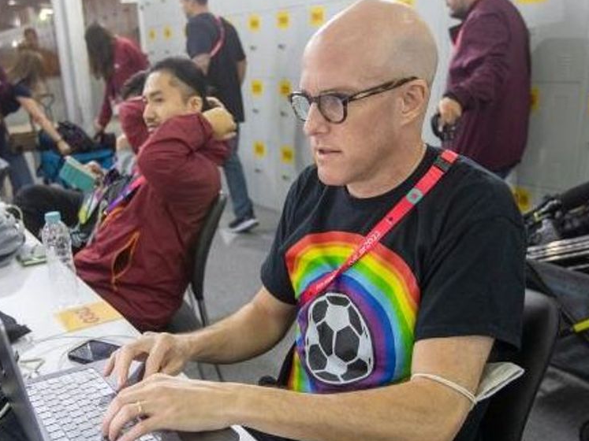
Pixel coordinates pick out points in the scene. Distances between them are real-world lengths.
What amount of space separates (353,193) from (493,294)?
0.34m

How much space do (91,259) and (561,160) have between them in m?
2.19

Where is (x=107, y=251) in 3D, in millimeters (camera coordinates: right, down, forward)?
(-593, 99, 1867)

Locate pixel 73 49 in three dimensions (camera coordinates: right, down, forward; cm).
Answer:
(-210, -163, 560)

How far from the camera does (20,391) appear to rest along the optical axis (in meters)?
0.74

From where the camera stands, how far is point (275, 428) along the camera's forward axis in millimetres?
841

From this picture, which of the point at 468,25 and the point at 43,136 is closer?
the point at 468,25

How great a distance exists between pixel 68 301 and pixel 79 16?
4854mm

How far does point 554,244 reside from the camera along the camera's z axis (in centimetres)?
210

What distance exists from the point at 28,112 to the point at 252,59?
185 centimetres

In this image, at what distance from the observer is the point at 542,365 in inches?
40.0

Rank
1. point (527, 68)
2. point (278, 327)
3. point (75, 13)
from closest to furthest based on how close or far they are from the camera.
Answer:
point (278, 327), point (527, 68), point (75, 13)

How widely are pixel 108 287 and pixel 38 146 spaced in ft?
11.2

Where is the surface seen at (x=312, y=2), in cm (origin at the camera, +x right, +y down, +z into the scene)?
(12, -147, 402)

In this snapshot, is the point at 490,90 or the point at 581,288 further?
the point at 490,90

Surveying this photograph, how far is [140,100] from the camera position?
2299mm

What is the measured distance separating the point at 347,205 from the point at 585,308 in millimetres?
1172

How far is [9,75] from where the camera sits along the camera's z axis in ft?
16.2

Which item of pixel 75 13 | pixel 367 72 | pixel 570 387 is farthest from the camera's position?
pixel 75 13

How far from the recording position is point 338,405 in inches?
34.4

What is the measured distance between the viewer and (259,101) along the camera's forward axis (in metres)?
4.76

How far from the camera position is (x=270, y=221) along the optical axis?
460 cm

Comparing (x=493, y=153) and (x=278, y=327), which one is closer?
(x=278, y=327)
